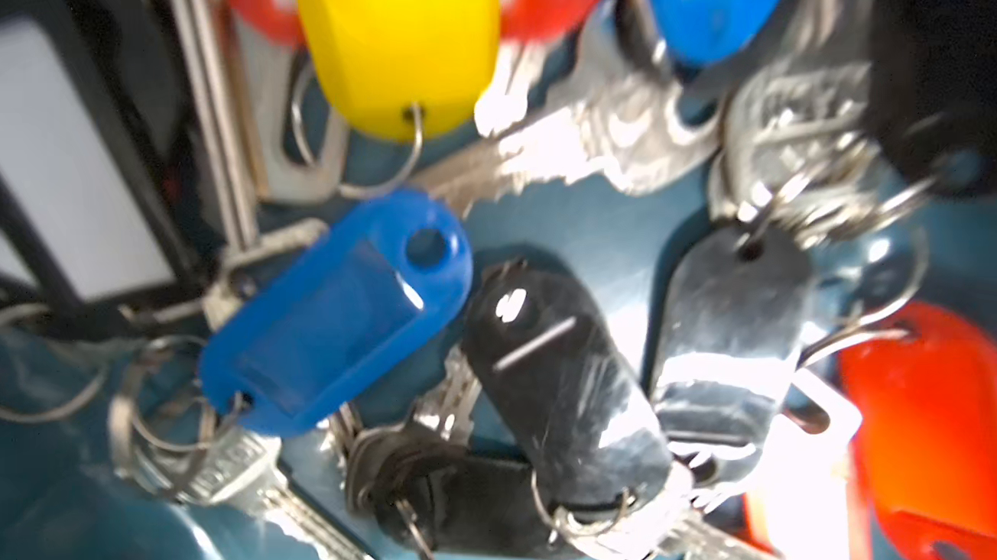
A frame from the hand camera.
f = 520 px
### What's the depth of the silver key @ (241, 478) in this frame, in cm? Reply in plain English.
9.3 cm or so.

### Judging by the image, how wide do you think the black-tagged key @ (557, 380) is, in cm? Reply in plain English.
Maybe 2.2 cm.

